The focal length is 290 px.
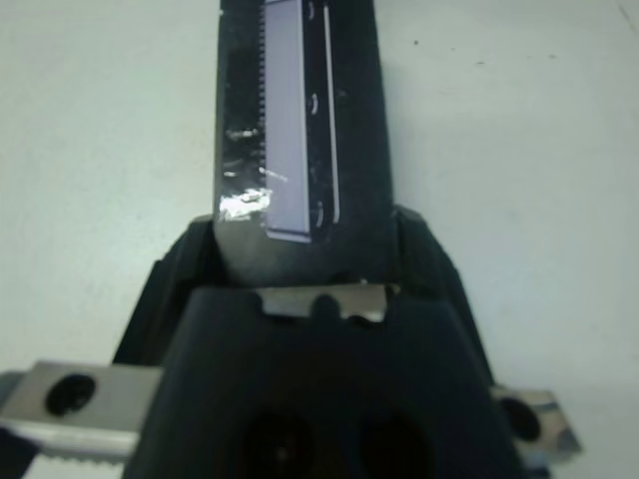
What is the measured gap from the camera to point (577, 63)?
0.492ft

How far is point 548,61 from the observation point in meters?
0.151

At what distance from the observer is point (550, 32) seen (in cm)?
15.4

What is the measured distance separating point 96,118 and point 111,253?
0.080m

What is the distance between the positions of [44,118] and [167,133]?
76mm

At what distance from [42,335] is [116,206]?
2.85 inches

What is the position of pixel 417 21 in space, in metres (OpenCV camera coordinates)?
(0.062, -0.121, 0.160)

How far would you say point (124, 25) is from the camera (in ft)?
0.571

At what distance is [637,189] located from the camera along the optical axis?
137 mm

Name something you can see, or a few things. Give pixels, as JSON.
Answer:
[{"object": "lid", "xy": [301, 120]}]

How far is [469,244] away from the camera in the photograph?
0.139 meters

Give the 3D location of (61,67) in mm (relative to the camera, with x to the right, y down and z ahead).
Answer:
(-145, -104, 171)

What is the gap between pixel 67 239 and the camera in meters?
0.151

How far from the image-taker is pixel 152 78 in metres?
0.167

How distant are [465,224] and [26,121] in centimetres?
24.8
